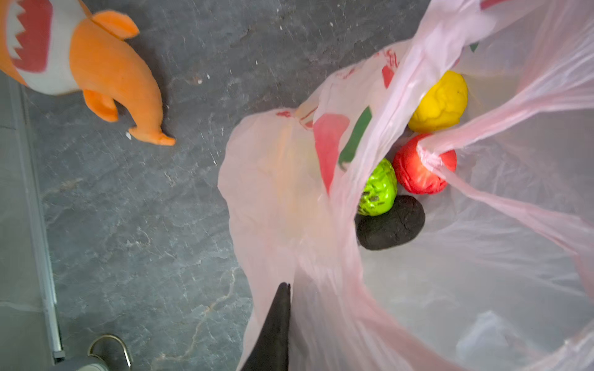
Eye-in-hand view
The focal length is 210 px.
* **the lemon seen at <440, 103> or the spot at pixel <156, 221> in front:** The lemon seen at <440, 103>
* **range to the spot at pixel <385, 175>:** 232 millimeters
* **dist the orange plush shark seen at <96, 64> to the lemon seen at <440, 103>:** 405 millimeters
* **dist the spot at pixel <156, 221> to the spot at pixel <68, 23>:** 240 millimeters
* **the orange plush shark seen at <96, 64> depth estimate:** 244 millimeters
